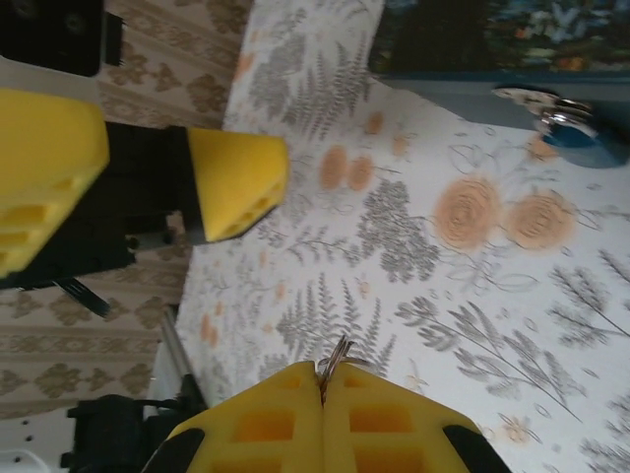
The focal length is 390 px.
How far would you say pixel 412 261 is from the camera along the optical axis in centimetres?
24.4

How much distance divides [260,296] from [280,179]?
27.2cm

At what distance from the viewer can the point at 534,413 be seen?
0.557 ft

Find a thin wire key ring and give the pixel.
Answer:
(335, 353)

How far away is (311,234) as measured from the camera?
0.349 meters

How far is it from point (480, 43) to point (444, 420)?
0.127 metres

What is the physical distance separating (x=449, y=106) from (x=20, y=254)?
0.197 metres

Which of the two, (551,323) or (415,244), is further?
(415,244)

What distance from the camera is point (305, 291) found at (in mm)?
342

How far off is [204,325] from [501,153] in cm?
46.8

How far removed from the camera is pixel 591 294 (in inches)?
6.26

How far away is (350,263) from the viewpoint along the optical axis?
295 millimetres

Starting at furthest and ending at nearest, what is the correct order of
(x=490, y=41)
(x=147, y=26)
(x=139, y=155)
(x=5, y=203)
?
(x=147, y=26)
(x=139, y=155)
(x=490, y=41)
(x=5, y=203)

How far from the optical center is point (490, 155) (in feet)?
0.686

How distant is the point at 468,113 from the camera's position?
20.5 centimetres

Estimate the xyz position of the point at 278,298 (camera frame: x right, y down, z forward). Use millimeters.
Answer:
(-39, 61, 382)

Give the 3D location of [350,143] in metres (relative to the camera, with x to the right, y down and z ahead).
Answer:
(0.028, -0.077, 0.321)

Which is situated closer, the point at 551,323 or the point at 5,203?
the point at 5,203
